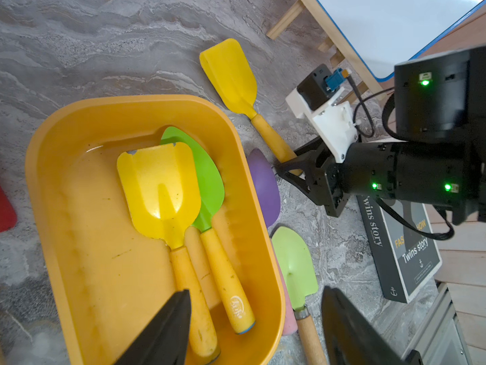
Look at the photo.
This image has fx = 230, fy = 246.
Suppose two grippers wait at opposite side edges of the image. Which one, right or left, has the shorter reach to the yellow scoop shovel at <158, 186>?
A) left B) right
A)
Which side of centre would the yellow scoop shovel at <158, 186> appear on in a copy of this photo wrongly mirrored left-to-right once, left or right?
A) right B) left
A)
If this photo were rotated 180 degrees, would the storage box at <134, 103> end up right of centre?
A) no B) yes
B)
